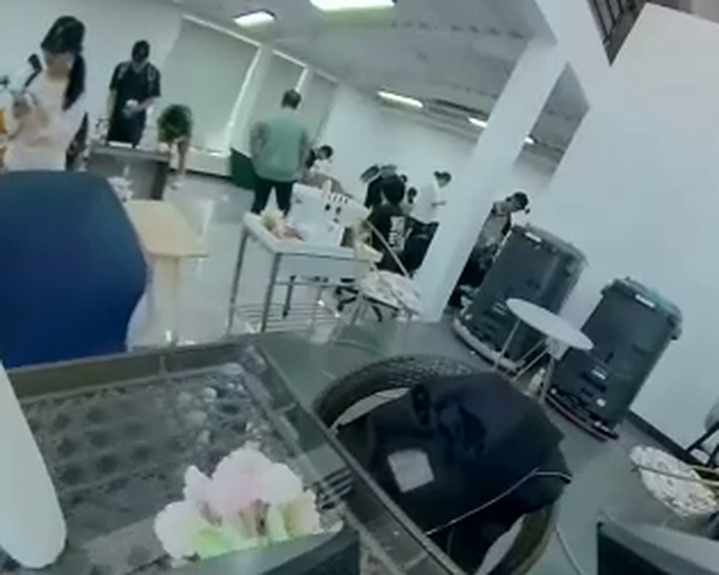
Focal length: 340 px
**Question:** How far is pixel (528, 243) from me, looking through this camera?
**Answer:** 2.347 m

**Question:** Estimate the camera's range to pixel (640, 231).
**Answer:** 2.297 m

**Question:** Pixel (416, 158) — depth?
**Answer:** 5.978 m

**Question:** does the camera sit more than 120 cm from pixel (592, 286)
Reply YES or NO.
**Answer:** YES

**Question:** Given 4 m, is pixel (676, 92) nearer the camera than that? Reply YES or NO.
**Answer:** YES

